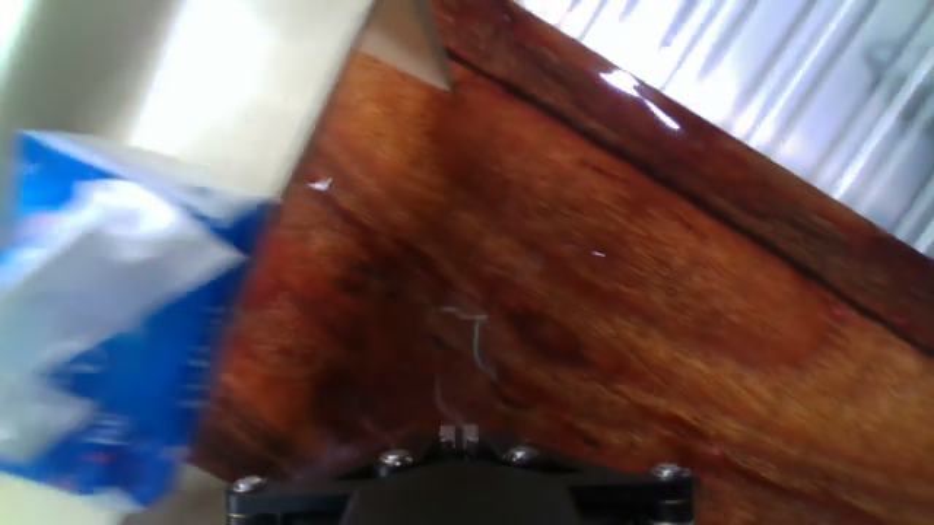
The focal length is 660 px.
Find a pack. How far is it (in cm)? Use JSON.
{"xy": [104, 323], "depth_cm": 23.8}
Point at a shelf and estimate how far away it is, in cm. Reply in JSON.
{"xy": [235, 73], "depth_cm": 29.6}
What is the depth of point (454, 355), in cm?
55.3
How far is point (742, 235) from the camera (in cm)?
53.6
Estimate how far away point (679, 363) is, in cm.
54.0
